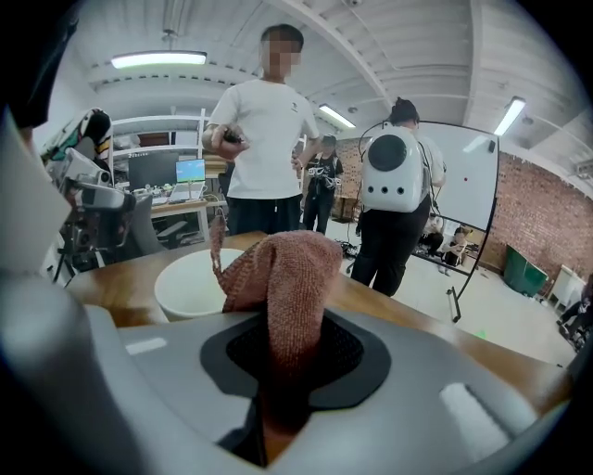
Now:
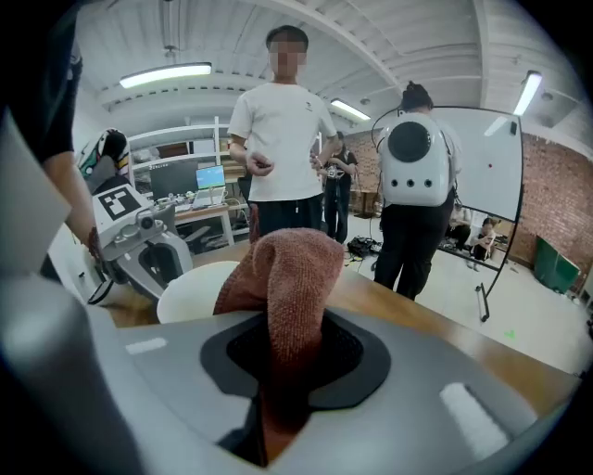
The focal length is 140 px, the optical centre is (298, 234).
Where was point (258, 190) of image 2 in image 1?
[238, 187]
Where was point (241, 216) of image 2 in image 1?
[218, 213]
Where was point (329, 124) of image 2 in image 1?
[312, 126]
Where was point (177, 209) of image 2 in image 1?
[154, 201]
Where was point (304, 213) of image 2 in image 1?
[282, 213]
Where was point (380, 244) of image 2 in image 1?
[356, 248]
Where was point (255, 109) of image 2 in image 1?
[241, 103]
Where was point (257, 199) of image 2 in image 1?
[235, 196]
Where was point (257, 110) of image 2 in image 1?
[242, 106]
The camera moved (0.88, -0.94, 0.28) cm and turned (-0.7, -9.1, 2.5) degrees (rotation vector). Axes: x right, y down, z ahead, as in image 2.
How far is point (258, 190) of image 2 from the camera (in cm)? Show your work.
Match in image 1: (238, 187)
Lens distortion: small
Corrected for the turn = (238, 187) rotated by (0.7, 9.1, -2.5) degrees = (261, 190)
Shift in x = 261 - 258 = 3 px, too small to triangulate
Depth by eye ≈ 59.6 cm
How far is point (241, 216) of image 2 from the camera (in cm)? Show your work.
Match in image 1: (218, 213)
Lens distortion: too large to triangulate
Depth by eye ≈ 250.5 cm
